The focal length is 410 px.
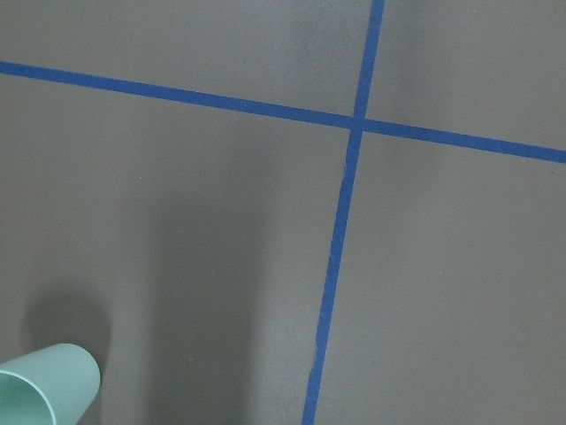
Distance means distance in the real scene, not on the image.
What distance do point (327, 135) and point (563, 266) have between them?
0.219 metres

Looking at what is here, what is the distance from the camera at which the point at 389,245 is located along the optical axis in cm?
33.3

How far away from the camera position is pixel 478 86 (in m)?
0.328

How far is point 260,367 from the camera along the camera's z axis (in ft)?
1.110

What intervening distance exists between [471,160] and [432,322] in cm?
13.5

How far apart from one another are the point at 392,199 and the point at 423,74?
104 mm

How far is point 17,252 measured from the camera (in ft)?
1.128

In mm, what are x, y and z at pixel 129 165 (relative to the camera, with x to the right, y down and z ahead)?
(-128, -38, 339)

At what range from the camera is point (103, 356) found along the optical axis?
0.342 metres

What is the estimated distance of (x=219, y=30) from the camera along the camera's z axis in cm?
33.5

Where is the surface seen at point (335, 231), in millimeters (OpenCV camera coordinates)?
(43, 17, 335)

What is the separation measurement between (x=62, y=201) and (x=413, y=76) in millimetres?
308

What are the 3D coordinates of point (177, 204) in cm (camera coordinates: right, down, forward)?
(-8.8, -0.5, 33.9)

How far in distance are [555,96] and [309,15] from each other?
20.9 centimetres

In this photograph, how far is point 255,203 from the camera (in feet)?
1.103

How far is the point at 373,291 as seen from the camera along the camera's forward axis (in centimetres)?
33.4

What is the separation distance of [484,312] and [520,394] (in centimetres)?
7.3

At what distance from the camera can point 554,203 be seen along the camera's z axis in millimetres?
328
